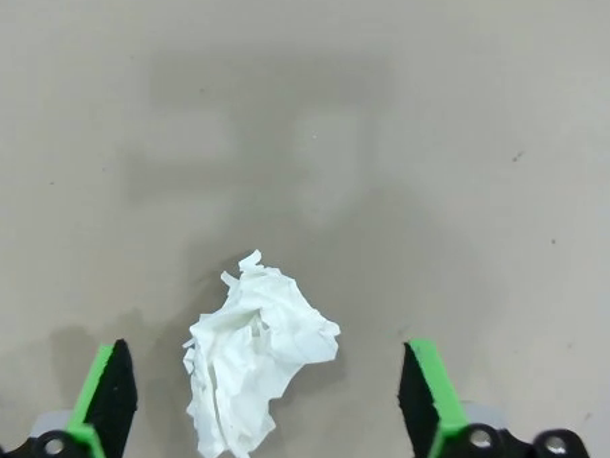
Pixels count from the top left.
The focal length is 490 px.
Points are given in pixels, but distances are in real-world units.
1. How far apart, point to point, are pixel 590,236 and pixel 54,439? A rough figure will do.
19 centimetres.
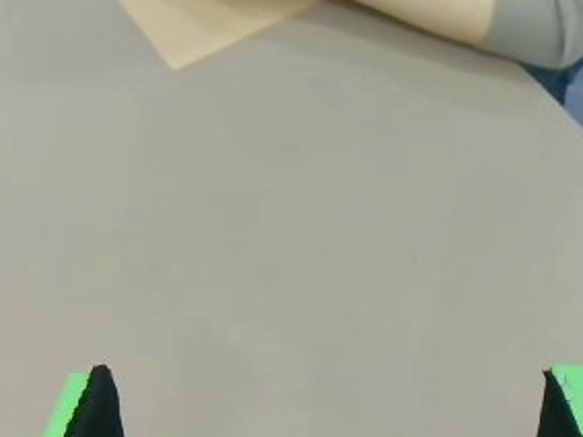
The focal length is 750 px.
2. How far apart, point to point, are pixel 293,21 and pixel 15,301? A rough figure will do.
33 centimetres.
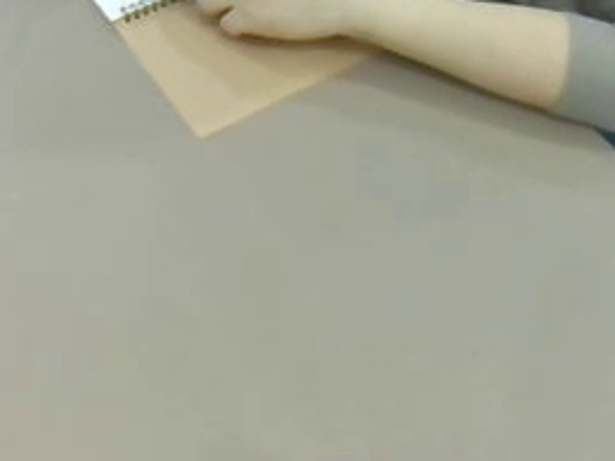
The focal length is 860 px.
3. How far apart, point to point, are pixel 214,360 and pixel 471,102? A rough figure will do.
28 centimetres.
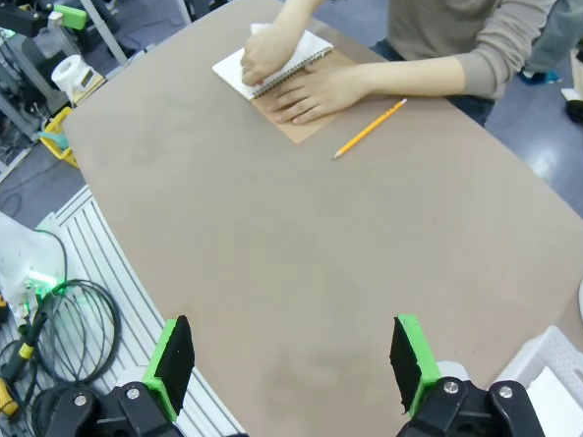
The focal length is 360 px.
4. How far apart, point to point, are pixel 142,53 and pixel 219,175? A rough figure will do.
211 centimetres.
